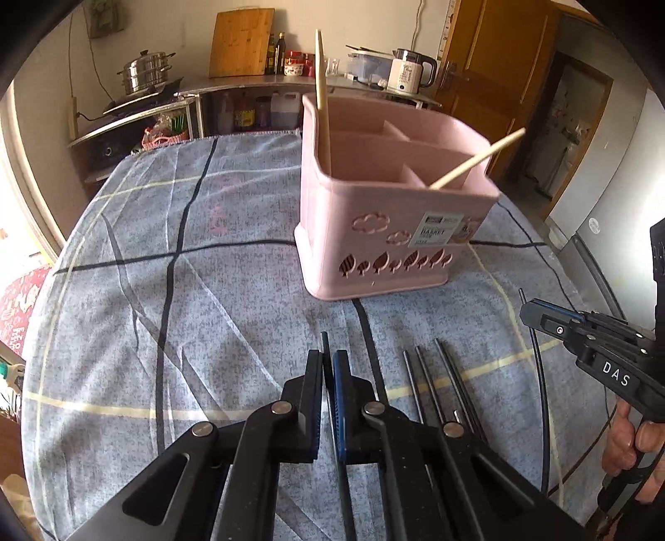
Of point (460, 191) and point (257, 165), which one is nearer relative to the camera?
point (460, 191)

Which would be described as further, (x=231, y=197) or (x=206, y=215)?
(x=231, y=197)

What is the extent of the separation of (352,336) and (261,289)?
8.4 centimetres

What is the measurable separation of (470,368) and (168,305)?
0.262m

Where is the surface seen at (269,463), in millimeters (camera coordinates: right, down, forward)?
(-16, 47, 57)

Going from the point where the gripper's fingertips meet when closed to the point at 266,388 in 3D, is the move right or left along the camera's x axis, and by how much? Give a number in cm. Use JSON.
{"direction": "left", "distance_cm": 4.3}

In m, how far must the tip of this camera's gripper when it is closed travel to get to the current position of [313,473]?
0.081

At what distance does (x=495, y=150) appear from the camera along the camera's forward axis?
111mm

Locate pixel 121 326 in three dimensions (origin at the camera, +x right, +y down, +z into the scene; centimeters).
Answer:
(-18.0, 3.0, 16.6)

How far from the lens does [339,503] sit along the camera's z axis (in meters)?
0.122

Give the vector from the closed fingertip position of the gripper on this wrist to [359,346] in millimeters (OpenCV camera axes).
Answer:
(23, 7, 59)

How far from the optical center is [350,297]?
0.216 metres

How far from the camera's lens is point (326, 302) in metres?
0.209

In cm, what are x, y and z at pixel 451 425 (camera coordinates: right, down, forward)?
(3.9, 4.3, 6.8)

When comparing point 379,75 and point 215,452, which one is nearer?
point 215,452

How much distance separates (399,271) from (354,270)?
0.043m

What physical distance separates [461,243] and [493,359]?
110 millimetres

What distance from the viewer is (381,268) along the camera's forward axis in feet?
0.672

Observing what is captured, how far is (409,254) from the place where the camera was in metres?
0.196

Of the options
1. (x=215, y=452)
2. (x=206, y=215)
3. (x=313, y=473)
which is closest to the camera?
(x=215, y=452)

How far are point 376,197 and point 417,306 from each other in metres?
0.114

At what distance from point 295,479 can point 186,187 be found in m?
0.346

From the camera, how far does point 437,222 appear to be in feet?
0.551

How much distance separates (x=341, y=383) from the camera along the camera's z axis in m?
0.094

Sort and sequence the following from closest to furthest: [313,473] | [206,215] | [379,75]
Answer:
[313,473] → [206,215] → [379,75]

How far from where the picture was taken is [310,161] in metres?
0.152

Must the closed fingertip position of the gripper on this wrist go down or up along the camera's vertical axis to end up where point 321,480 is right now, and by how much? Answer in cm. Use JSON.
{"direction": "down", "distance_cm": 8.6}
